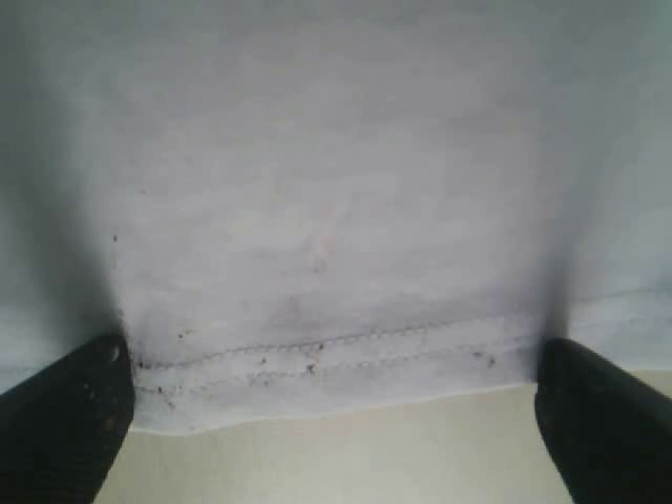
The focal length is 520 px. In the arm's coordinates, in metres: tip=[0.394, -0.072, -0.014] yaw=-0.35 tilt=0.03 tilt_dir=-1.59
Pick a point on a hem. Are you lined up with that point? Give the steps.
Hem: at (337, 353)
Where the gripper would land: (332, 370)
Offset right in the picture ≈ 0.001 m
Offset up in the picture ≈ 0.004 m
Picture right, in the arm's axes = (cos(yaw), sin(yaw)) = (cos(-0.35), sin(-0.35)) = (0.939, -0.343)
Picture up, in the arm's axes = (-sin(yaw), cos(yaw)) = (0.343, 0.939)
Move = offset right · picture right + offset up · picture up = 0.001 · (0.939, -0.343) + 0.004 · (0.343, 0.939) = (0.002, 0.003) m
Target = tip + move = (0.394, -0.072) + (0.002, 0.003) = (0.396, -0.069) m
Length of the move = √(0.002² + 0.003²) = 0.004 m
Lined up (within 0.02 m)? 0.004 < 0.02, so yes
